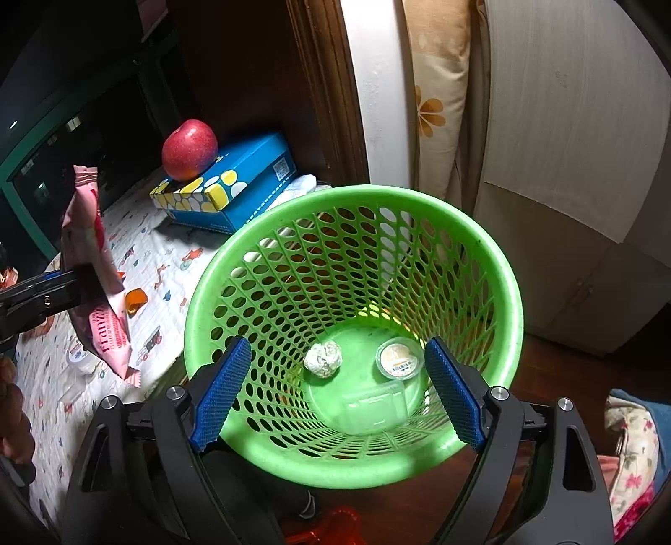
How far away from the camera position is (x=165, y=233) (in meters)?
0.409

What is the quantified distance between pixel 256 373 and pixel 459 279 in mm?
229

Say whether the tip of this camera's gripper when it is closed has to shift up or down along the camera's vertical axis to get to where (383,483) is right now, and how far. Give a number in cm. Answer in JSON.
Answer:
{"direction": "down", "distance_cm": 7.5}

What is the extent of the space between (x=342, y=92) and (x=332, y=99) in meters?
0.019

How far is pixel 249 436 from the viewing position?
13.1 centimetres

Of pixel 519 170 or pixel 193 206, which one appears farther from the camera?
pixel 519 170

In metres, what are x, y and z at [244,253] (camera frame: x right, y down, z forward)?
(-0.095, -0.018, 0.250)

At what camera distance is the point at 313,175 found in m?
0.380

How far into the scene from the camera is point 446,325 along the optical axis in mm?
281

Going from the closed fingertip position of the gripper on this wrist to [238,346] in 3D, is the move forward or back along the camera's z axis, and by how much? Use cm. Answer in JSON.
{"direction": "back", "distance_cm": 2.8}

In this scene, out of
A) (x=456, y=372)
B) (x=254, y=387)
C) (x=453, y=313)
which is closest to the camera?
(x=456, y=372)

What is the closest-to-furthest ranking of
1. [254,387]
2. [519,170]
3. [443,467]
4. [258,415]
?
1. [258,415]
2. [254,387]
3. [519,170]
4. [443,467]

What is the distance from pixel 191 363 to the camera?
16.3 cm

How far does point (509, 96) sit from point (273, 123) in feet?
1.277

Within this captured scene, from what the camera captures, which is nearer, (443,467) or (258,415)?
(258,415)

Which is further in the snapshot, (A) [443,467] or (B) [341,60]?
(A) [443,467]

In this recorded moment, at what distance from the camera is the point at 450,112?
443mm

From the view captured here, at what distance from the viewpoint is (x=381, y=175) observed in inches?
21.36

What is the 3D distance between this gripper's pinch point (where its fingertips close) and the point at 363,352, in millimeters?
282

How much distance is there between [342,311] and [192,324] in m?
0.247

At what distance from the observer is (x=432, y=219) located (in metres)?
0.236

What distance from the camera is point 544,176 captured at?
338 mm

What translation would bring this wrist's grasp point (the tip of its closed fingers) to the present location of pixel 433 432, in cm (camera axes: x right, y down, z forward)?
(5.8, 6.3, 0.0)

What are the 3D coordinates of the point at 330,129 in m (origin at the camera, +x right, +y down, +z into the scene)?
(-0.010, -0.194, 0.318)

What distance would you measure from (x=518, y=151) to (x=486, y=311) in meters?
0.360

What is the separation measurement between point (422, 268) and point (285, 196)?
0.216 meters

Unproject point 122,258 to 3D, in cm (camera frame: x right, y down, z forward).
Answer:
(-45.1, -2.7, 40.3)
